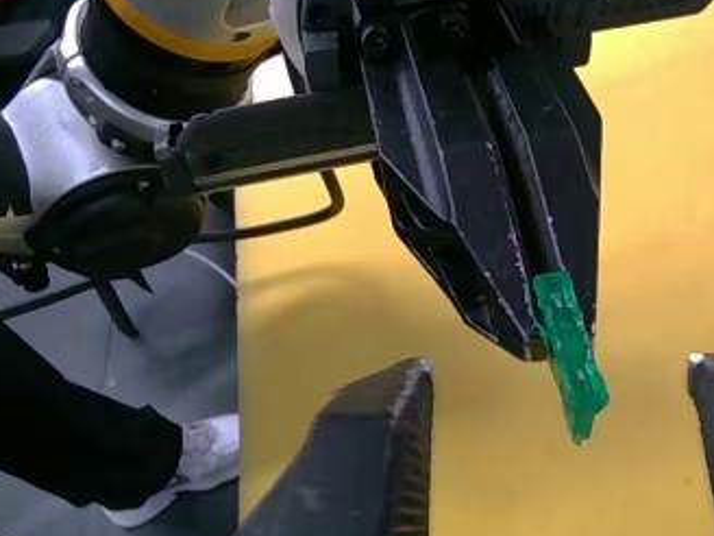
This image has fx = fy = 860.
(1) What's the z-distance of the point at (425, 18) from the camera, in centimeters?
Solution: around 14.9 centimeters
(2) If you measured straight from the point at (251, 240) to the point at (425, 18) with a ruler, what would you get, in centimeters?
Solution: around 32.3 centimeters
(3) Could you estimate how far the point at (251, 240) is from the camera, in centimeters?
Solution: around 46.3 centimeters
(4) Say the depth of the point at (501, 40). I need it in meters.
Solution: around 0.147 meters
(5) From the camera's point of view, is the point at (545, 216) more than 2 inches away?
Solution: yep
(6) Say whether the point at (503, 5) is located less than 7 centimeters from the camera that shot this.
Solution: nope
